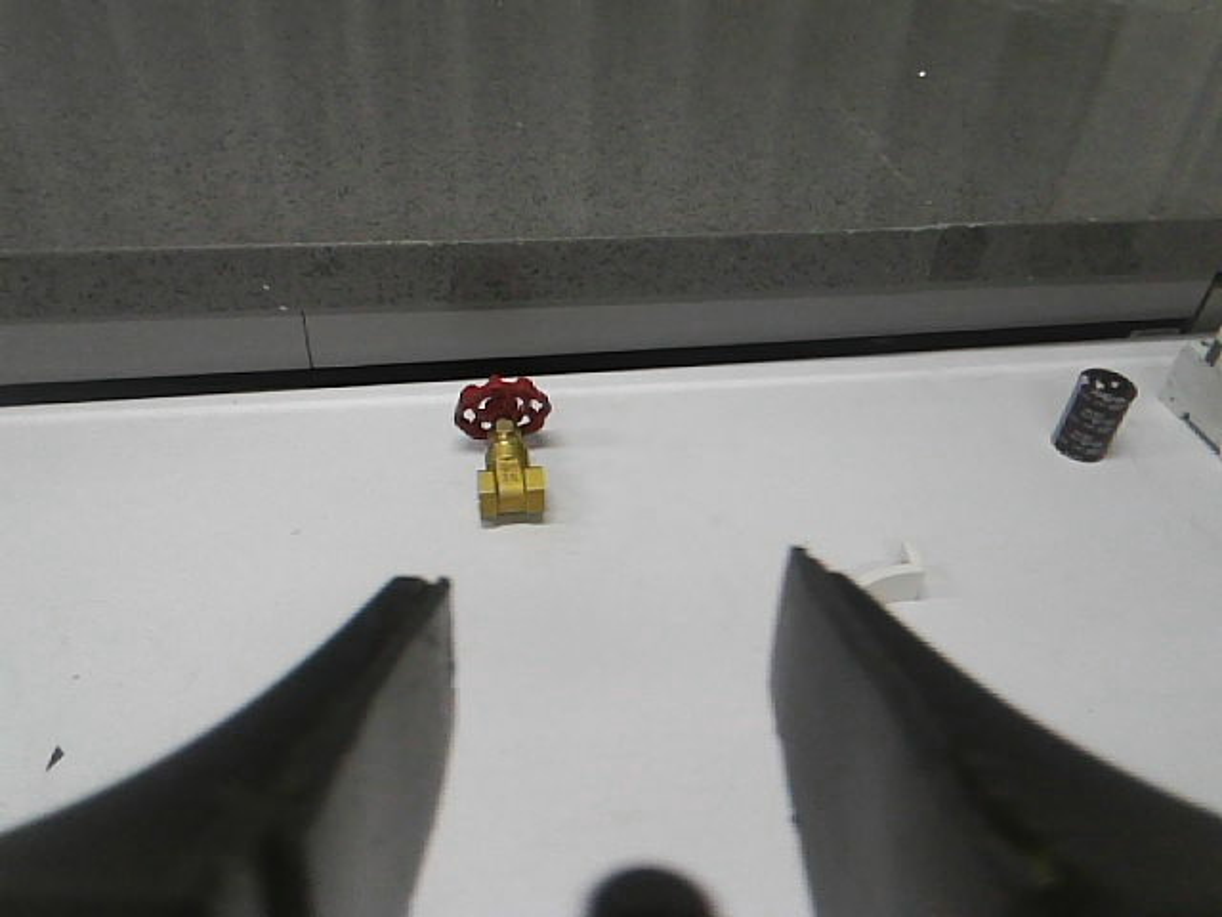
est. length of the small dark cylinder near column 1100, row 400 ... 2.1 inches
